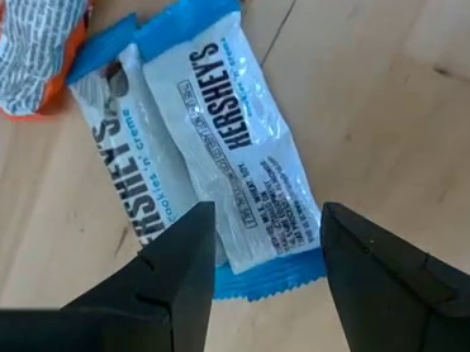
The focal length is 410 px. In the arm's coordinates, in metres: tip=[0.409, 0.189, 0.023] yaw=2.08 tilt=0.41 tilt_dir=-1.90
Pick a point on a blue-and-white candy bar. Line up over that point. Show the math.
Blue-and-white candy bar: pixel (229, 171)
Where the gripper would land: (282, 223)
Error right in the image ≈ -0.014 m
Error up in the image ≈ 0.015 m
Image right, in the arm's axes = (cos(yaw), sin(yaw)) = (cos(2.08), sin(2.08)) = (-0.487, 0.873)
Image up, in the arm's axes = (-sin(yaw), cos(yaw)) = (-0.873, -0.487)
Move = error right * image right + error up * image up = -0.014 * (-0.487, 0.873) + 0.015 * (-0.873, -0.487) = (-0.006, -0.020) m
New position = tip + move = (0.409, 0.189) + (-0.006, -0.020) = (0.403, 0.169) m
Length of the move = sqrt((-0.006)^2 + (-0.020)^2) = 0.021 m
Lined up before the move (within 0.02 m)? 0.021 >= 0.02, so no
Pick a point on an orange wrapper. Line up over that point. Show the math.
Orange wrapper: pixel (33, 18)
Where the gripper would land: (282, 223)
Error right in the image ≈ -0.073 m
Error up in the image ≈ 0.059 m
Image right, in the arm's axes = (cos(yaw), sin(yaw)) = (cos(2.08), sin(2.08)) = (-0.487, 0.873)
Image up, in the arm's axes = (-sin(yaw), cos(yaw)) = (-0.873, -0.487)
Move = error right * image right + error up * image up = -0.073 * (-0.487, 0.873) + 0.059 * (-0.873, -0.487) = (-0.016, -0.092) m
New position = tip + move = (0.409, 0.189) + (-0.016, -0.092) = (0.393, 0.097) m
Length of the move = sqrt((-0.016)^2 + (-0.092)^2) = 0.093 m
Lined up before the move (within 0.02 m)? 0.093 >= 0.02, so no
